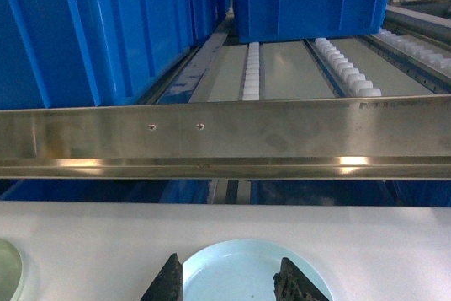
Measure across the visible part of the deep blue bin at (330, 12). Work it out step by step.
Physical span ≈ 33.2 cm
Endpoints: (235, 12), (384, 12)
Apparent span = 384 - 235 = 149 px
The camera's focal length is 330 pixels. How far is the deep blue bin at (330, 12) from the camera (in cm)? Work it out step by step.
Distance = focal length * physical span / apparent span = 330 * 33.2 / 149 = 73.5 cm
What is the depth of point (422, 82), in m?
0.529
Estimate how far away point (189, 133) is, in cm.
38.3
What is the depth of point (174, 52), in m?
0.603
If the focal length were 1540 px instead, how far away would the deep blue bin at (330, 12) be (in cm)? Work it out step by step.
Distance = focal length * physical span / apparent span = 1540 * 33.2 / 149 = 343.1 cm
